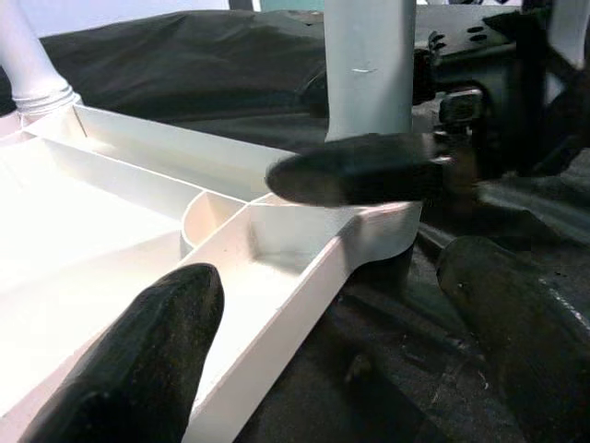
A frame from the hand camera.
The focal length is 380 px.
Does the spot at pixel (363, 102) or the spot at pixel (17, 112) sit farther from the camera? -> The spot at pixel (17, 112)
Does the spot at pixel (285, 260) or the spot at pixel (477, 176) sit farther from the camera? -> The spot at pixel (285, 260)
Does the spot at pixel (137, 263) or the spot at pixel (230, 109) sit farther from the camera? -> The spot at pixel (230, 109)
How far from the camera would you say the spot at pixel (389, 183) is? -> Around 13.8 cm
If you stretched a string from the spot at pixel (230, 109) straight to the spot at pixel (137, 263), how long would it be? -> Around 20.5 cm
